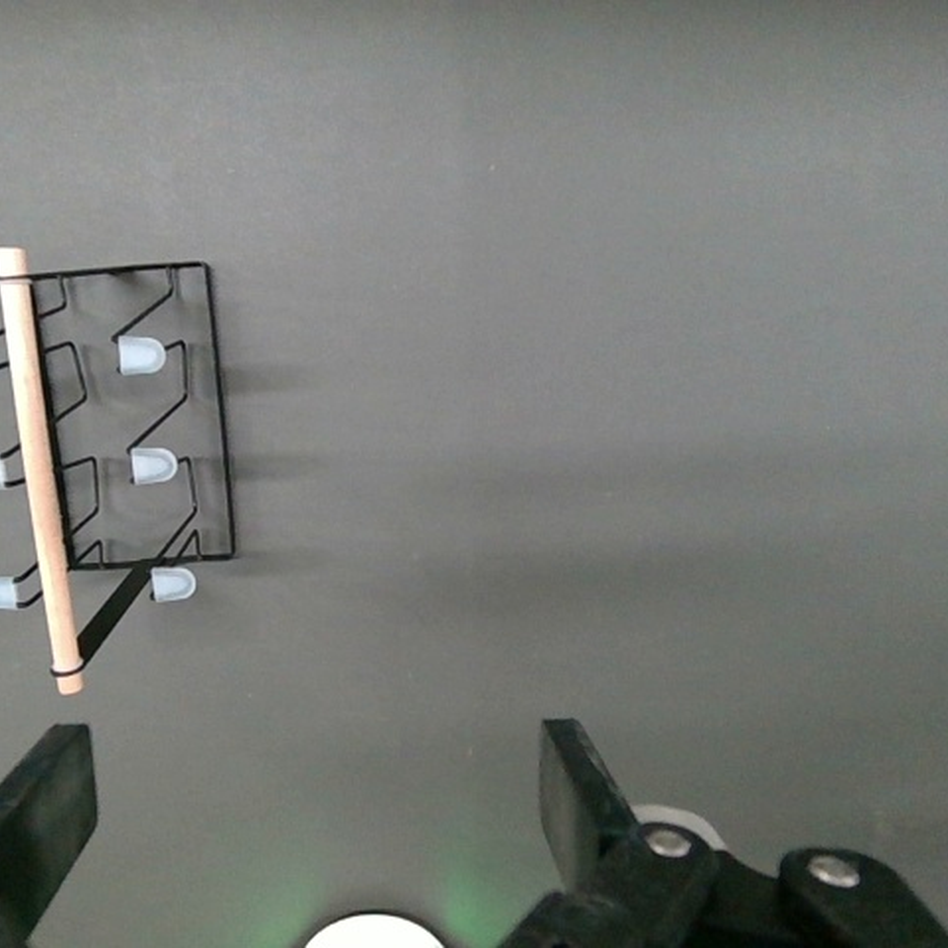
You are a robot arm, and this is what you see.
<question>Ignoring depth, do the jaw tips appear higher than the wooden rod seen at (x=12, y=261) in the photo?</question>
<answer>no</answer>
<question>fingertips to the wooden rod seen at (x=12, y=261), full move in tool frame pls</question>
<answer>6.6 in to the left; 6.0 in up; 9.1 in forward</answer>
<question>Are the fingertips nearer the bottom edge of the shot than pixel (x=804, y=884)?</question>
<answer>no</answer>
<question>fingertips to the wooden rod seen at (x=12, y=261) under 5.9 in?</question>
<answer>no</answer>
